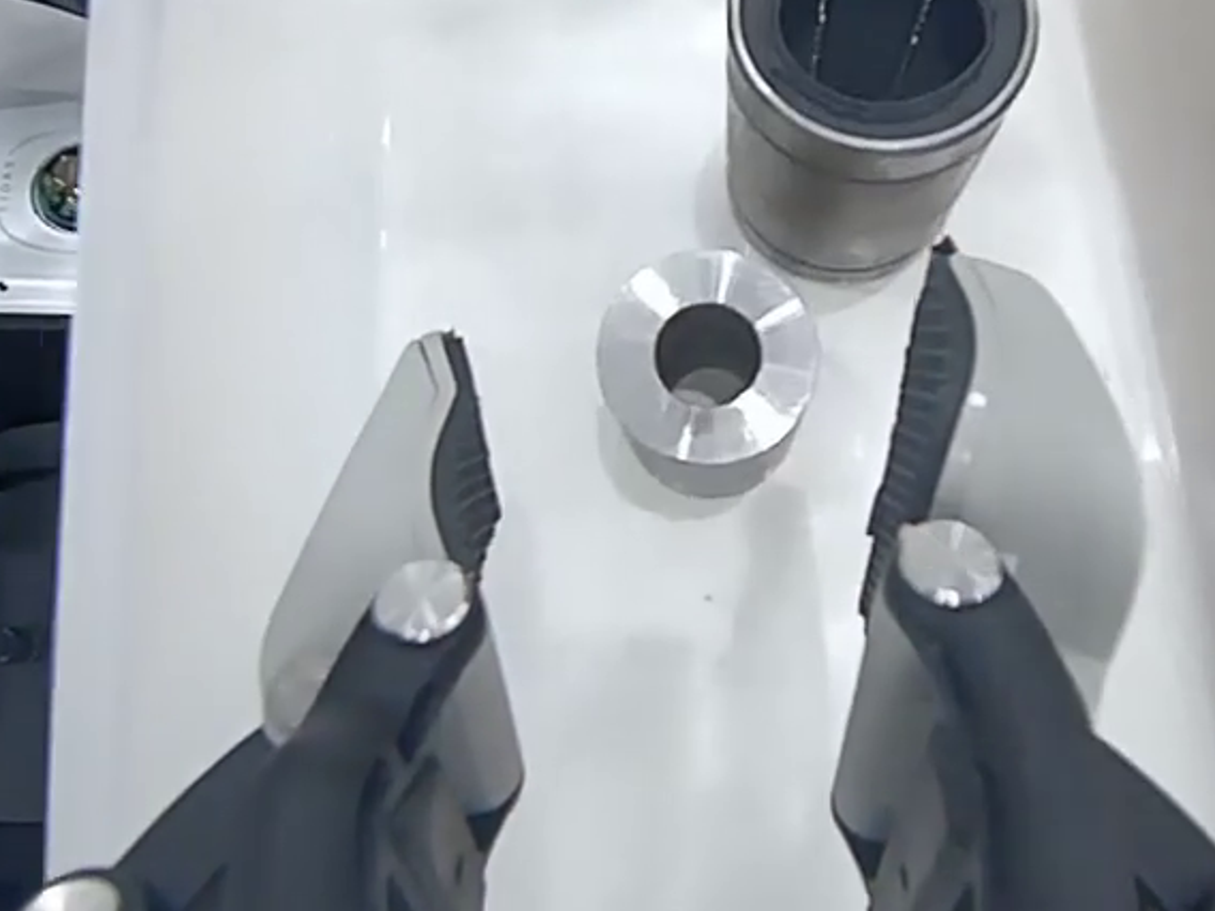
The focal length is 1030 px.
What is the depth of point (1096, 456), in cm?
10.1
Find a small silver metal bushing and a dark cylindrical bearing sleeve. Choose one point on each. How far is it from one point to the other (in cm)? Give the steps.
Small silver metal bushing: pixel (706, 409), depth ≈ 17.2 cm
Dark cylindrical bearing sleeve: pixel (878, 110), depth ≈ 16.3 cm
Offset in the image plane ≈ 5.6 cm
Depth offset = 17.2 - 16.3 = 0.9 cm
Distance = √(offset in the image plane² + depth offset²) = √(5.6² + 0.9²) = 5.7 cm
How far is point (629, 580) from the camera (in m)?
0.212
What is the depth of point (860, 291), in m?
0.227
